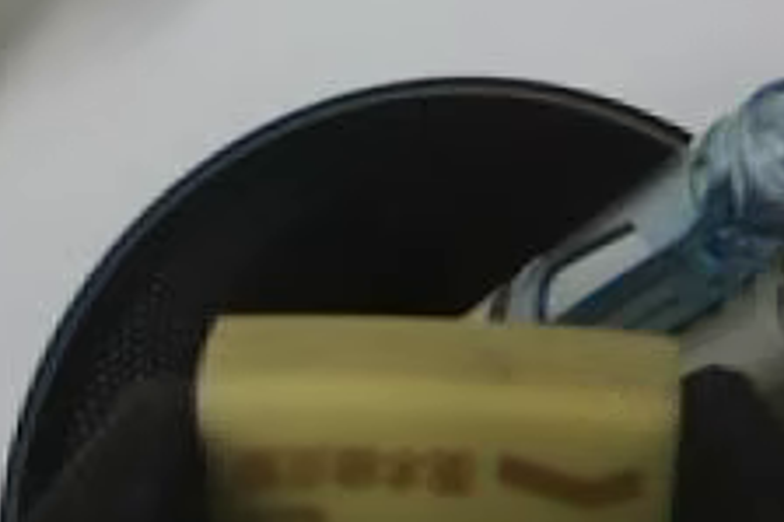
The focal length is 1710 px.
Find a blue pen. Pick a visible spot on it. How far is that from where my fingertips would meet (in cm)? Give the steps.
Where the fingertips would meet: pixel (445, 513), depth: about 12.1 cm
Blue pen: pixel (715, 218), depth: about 14.6 cm
Forward = object depth - fingertip depth = 14.6 - 12.1 = 2.5 cm
Right of the fingertips: about 2.3 cm
Down from the fingertips: about -2.0 cm
Distance = sqrt(forward^2 + right^2 + down^2) = sqrt(2.5^2 + 2.3^2 + (-2.0)^2) = 3.9 cm
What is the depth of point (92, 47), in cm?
27.4
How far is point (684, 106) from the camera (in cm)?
26.0
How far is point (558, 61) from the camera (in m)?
0.265
